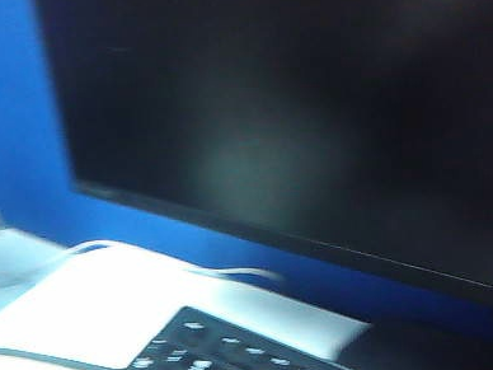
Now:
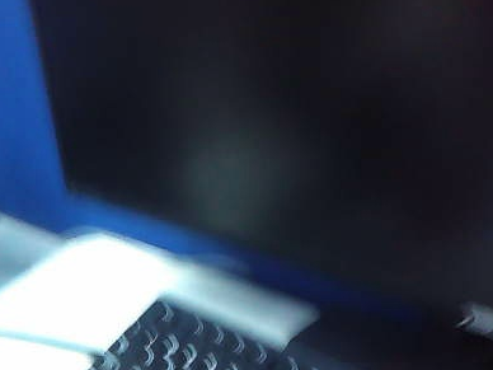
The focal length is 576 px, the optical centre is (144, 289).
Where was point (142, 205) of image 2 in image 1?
[166, 197]
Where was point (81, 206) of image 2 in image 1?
[93, 211]
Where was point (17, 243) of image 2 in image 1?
[25, 253]
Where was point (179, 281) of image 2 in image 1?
[209, 292]
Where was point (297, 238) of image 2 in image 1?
[362, 227]
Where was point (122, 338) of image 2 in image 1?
[142, 355]
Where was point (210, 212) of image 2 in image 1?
[249, 201]
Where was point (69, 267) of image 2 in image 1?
[80, 277]
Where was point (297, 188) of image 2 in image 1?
[364, 163]
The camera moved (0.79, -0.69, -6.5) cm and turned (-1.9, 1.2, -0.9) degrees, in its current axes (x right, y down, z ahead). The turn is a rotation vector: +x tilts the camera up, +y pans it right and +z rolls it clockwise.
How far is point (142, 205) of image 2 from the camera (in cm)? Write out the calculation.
Match in image 1: (166, 197)
Lens distortion: small
With the camera's turn undone = (166, 197) rotated by (1.9, -1.2, 0.9) degrees = (156, 178)
Parallax in y = 178 - 205 = -27 px
Pixels from centre = 178 - 289 = -111 px
Depth = (focal length · move down - pixels from centre · move ahead) / parallax = (576 · (-0.69) - (-111) · (-6.5)) / (-27) = (-397.44 - 721.5) / (-27) = -1118.94 / (-27) = 41.4 cm
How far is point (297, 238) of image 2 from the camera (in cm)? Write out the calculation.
Match in image 1: (362, 227)
Lens distortion: small
With the camera's turn undone = (362, 227) rotated by (1.9, -1.2, 0.9) degrees = (350, 211)
Parallax in x = 350 - 297 = 53 px
Pixels from centre = 350 - 144 = 206 px
Depth = (focal length · move right - pixels from centre · move ahead) / parallax = (576 · 0.79 - 206 · (-6.5)) / 53 = (455.04 - (-1339)) / 53 = 1794.04 / 53 = 33.8 cm
